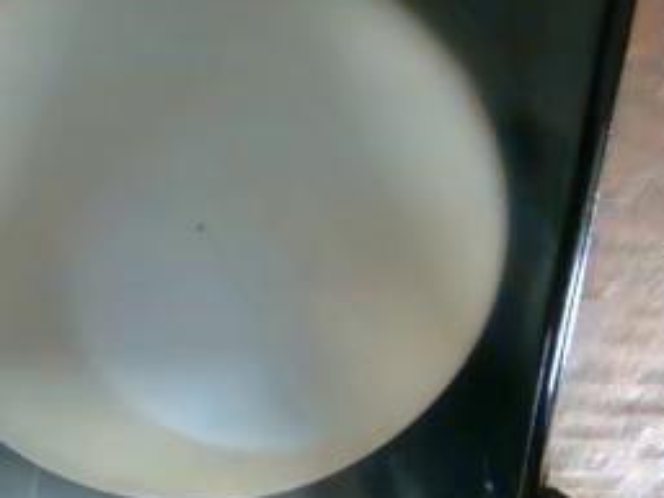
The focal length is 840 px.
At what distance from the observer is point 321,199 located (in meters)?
0.074

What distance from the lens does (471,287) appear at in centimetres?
8.1

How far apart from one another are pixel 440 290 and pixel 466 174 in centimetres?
1.1

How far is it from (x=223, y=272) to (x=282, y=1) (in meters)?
0.024

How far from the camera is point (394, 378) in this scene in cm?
8.3

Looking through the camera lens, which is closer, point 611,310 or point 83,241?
point 83,241

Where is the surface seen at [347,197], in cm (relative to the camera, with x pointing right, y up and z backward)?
(0.1, 0.5, -7.4)

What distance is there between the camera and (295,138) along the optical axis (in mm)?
71

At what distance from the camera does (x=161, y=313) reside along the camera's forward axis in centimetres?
7.5

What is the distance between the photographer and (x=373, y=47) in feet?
0.231

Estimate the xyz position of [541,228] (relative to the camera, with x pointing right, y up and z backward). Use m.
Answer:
(0.019, 0.002, -0.082)

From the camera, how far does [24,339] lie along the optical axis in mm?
75

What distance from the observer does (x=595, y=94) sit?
0.079m

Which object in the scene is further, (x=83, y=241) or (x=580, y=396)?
(x=580, y=396)

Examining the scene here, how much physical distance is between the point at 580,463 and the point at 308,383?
0.121ft

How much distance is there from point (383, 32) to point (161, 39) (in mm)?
18

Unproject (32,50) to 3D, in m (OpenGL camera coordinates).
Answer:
(-0.024, 0.016, -0.066)

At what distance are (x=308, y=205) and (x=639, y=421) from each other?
0.049m

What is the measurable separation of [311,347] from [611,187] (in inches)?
1.31

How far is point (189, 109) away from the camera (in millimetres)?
69
